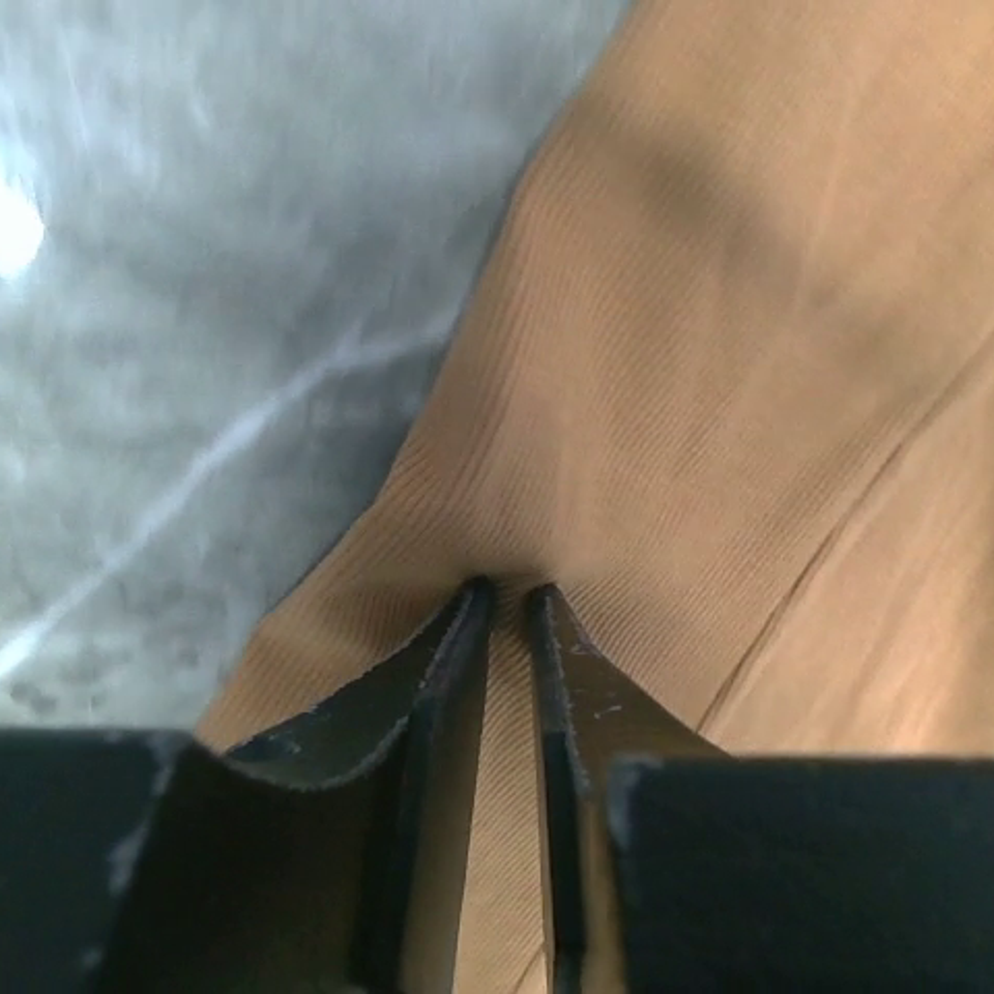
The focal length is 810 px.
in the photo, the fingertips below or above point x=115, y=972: above
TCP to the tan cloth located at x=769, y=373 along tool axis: 0.03 meters
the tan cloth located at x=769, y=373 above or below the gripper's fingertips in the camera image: above
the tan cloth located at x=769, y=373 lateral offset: right by 0.05 meters
